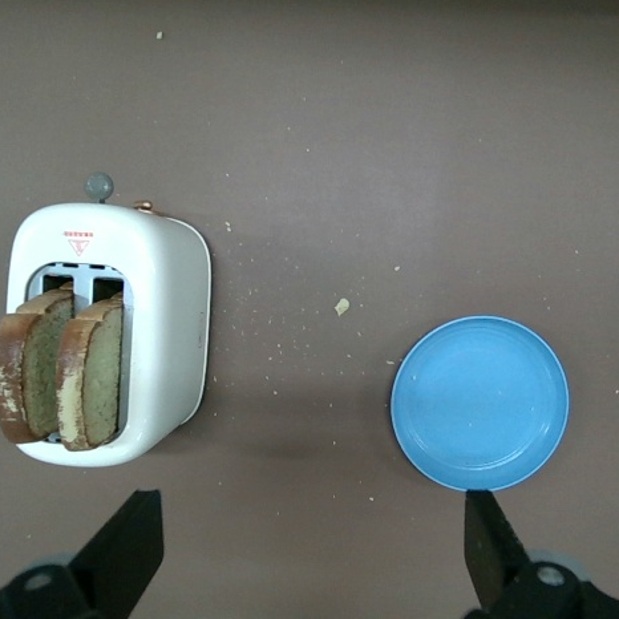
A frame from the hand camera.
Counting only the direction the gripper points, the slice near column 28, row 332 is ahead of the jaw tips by 19.7 centimeters.
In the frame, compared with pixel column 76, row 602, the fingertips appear higher.
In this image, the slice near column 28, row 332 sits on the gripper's left.
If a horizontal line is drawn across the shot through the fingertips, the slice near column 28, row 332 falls above it.
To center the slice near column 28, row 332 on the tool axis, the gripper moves 21.4 centimeters left and 2.6 centimeters up.
